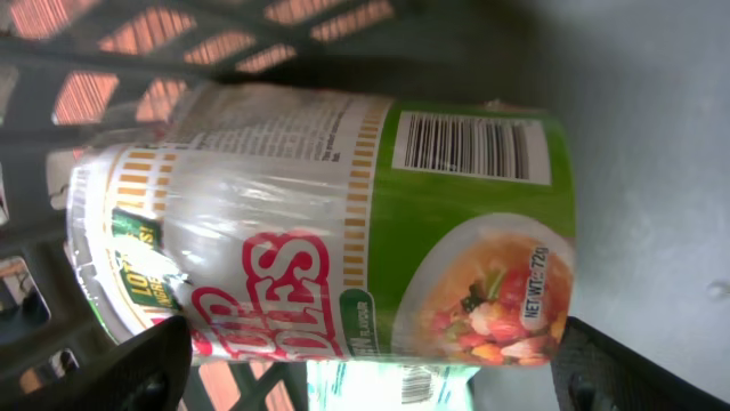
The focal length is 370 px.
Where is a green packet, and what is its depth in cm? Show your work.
Pixel: (354, 384)
Endpoints: (308, 385), (467, 385)
Apparent span = 467 - 308 = 159 px
Physical span ~ 6.6 cm
Depth = focal length * physical span / apparent span = 370 * 6.6 / 159 = 15.4 cm
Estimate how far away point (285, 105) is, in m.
0.10
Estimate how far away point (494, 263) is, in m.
0.08
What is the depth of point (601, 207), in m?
0.13
